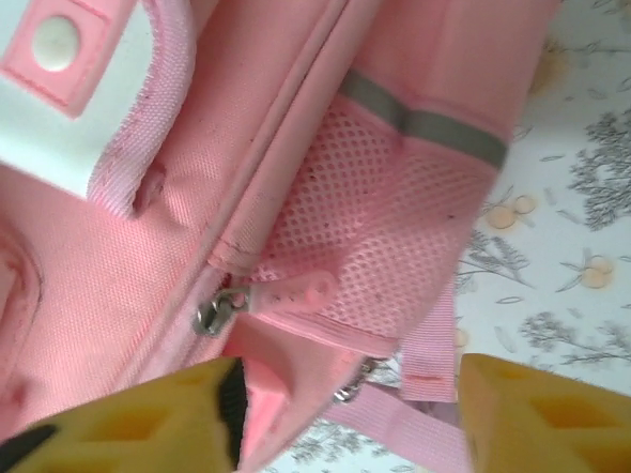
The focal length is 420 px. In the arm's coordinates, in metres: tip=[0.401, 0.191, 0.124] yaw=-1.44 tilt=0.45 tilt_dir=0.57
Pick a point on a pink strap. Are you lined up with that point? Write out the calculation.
Pink strap: pixel (428, 345)
Spot straight below the gripper: (372, 327)
Error right in the picture ≈ 0.016 m
Error up in the picture ≈ -0.030 m
Picture right, in the arm's axes = (cos(yaw), sin(yaw)) = (cos(-1.44), sin(-1.44)) = (0.130, -0.991)
Picture up, in the arm's axes = (-sin(yaw), cos(yaw)) = (0.991, 0.130)
Move = error right × picture right + error up × picture up = 0.016 × (0.130, -0.991) + (-0.030) × (0.991, 0.130) = (-0.028, -0.020) m
Goal = tip + move = (0.401, 0.191) + (-0.028, -0.020) = (0.373, 0.171) m
Length of the move = √((-0.028)² + (-0.020)²) = 0.034 m
Lined up (within 0.02 m)? 0.034 ≥ 0.02, so no
